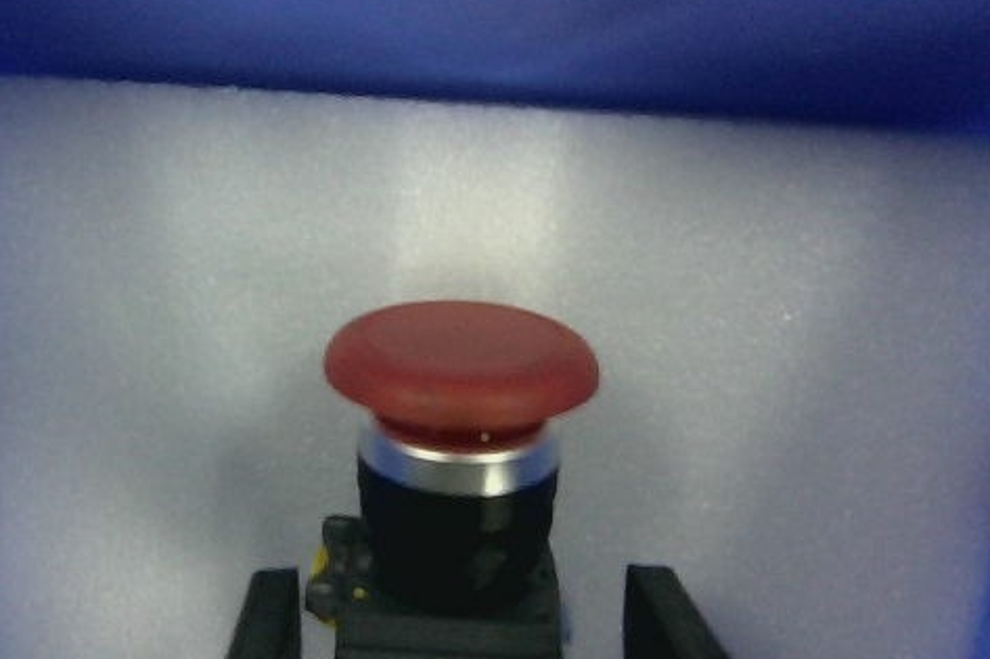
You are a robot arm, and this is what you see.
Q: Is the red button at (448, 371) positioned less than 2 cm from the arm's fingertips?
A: no
